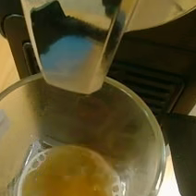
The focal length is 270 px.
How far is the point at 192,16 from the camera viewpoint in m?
0.091

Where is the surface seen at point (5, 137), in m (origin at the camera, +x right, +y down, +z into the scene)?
(-0.040, 0.017, 0.115)

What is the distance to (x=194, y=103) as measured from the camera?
0.120m

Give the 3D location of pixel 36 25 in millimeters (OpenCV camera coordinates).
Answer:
(-14, -17, 67)

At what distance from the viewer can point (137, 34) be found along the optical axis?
0.331 ft

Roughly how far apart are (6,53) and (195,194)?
22.7 cm

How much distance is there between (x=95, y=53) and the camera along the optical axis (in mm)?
69

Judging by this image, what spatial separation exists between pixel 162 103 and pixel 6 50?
0.642 ft

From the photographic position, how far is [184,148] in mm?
106

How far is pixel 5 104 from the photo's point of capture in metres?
0.111

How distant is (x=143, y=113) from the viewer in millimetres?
108

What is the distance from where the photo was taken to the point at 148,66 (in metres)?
0.112

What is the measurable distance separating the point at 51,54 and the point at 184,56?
52 mm

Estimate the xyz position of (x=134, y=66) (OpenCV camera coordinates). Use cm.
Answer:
(1.4, -1.1, 11.3)

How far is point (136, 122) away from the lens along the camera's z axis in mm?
111
